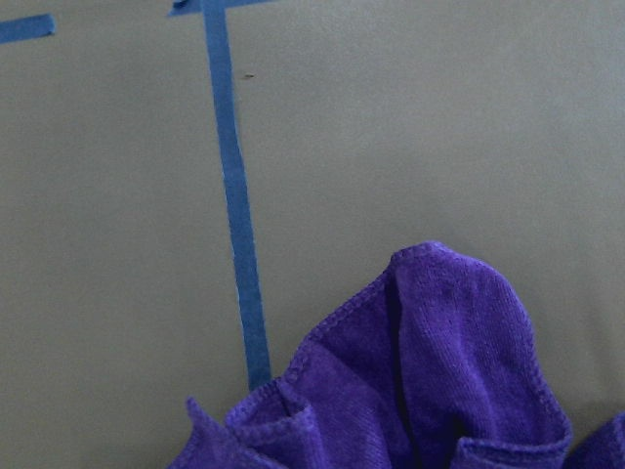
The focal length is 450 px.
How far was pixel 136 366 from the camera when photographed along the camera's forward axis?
0.19m

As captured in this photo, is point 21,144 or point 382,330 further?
point 21,144

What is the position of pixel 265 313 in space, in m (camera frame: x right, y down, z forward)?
(-0.020, 0.034, 0.190)

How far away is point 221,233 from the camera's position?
7.60 inches

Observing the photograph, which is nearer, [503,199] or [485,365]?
[485,365]

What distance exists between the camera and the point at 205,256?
192 millimetres

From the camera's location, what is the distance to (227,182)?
195 millimetres

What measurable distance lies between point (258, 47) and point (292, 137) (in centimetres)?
4.3

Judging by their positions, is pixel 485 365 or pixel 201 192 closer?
pixel 485 365

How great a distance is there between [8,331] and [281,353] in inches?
4.60

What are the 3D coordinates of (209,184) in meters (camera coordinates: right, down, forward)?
(-0.045, -0.021, 0.195)

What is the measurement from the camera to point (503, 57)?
197 mm

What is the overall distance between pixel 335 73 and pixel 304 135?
0.03m

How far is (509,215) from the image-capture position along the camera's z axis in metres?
0.19

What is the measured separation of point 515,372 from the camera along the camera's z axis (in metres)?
0.17

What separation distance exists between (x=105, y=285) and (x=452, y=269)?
5.60 inches

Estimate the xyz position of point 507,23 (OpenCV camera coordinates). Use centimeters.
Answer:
(8.5, -9.2, 19.8)

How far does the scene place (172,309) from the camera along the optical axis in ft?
0.63

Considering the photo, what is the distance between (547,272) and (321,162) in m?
0.11

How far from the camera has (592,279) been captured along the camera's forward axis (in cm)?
19.0

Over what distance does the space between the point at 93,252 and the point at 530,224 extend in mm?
187
